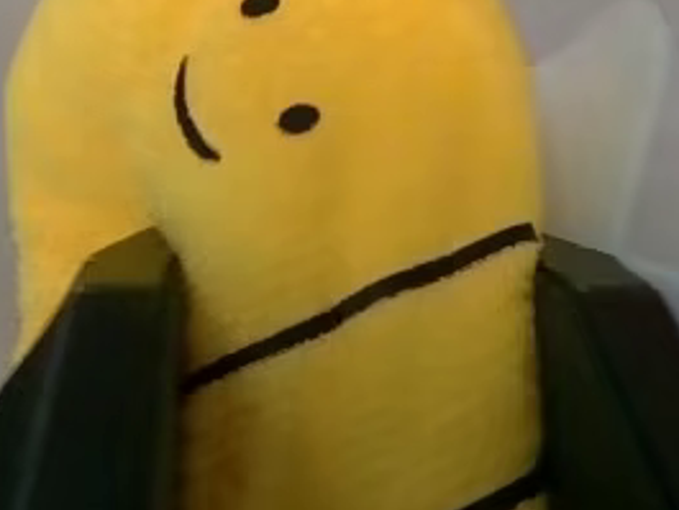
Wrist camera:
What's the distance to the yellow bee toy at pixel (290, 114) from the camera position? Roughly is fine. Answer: approximately 0.09 m
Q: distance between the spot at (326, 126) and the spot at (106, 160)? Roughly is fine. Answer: approximately 0.02 m
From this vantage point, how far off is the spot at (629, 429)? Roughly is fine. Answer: approximately 0.07 m
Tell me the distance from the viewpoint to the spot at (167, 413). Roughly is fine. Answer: approximately 0.08 m
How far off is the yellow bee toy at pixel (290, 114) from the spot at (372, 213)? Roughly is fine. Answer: approximately 0.01 m
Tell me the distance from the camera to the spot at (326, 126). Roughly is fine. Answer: approximately 0.09 m
